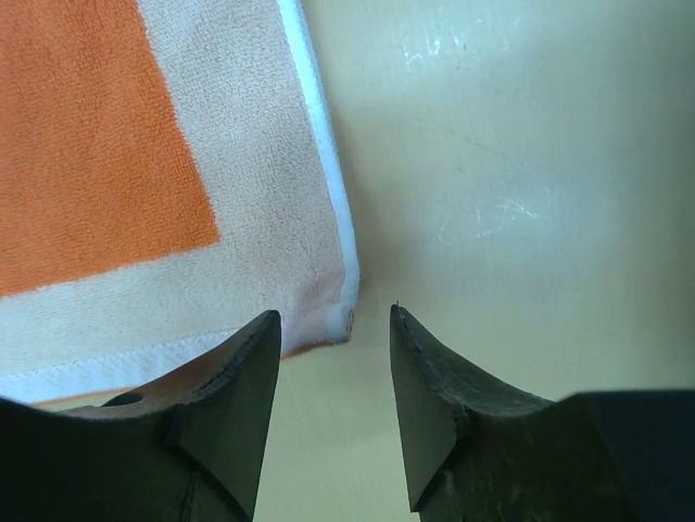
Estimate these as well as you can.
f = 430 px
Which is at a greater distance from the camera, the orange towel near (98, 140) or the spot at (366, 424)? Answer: The spot at (366, 424).
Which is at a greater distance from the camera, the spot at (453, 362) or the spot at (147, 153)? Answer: The spot at (147, 153).
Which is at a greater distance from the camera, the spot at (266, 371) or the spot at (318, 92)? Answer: The spot at (318, 92).
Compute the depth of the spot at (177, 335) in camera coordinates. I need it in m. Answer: 0.183 metres.
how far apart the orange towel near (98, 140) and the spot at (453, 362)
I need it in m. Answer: 0.147 metres.
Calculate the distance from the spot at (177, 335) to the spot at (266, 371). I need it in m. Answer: 0.074 metres.
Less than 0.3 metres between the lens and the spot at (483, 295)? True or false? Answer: True.
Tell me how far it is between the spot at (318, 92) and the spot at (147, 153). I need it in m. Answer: 0.067 metres.
